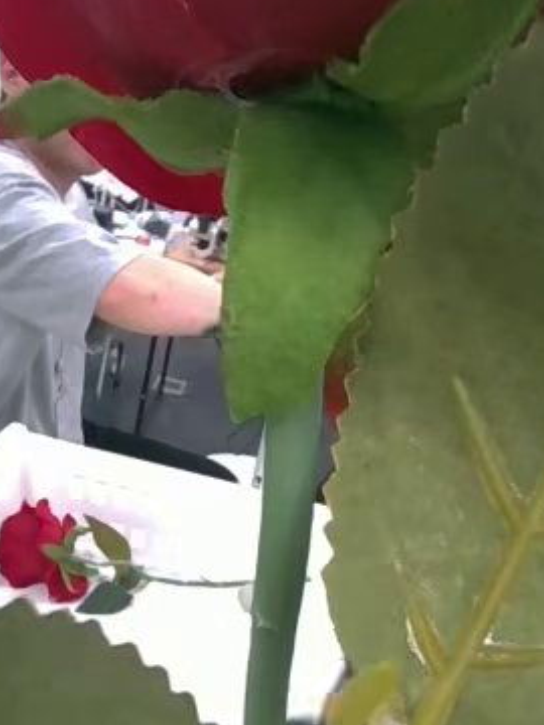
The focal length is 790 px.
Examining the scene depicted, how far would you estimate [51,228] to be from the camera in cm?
99.8

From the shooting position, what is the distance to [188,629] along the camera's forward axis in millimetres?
737

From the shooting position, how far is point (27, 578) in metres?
0.734

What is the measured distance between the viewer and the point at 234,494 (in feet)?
2.704

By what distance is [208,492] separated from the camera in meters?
0.825

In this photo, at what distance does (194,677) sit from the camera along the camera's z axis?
2.197ft

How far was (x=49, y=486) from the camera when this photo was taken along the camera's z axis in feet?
2.687

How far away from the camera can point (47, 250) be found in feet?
3.256

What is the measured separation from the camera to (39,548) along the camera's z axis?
0.734 meters
